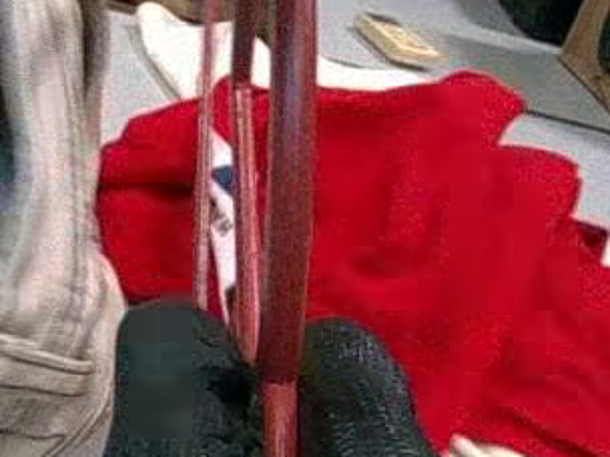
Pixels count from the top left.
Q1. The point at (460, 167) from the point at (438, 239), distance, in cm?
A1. Around 4.0 cm, point to point.

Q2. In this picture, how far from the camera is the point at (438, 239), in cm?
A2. Looks like 33.5 cm.

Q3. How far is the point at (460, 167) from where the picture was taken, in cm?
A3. I'd say 35.8 cm.

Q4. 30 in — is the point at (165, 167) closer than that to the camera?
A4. Yes.

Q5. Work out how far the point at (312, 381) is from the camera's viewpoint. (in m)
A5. Looks like 0.078 m.

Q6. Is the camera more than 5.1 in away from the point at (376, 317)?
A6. Yes.

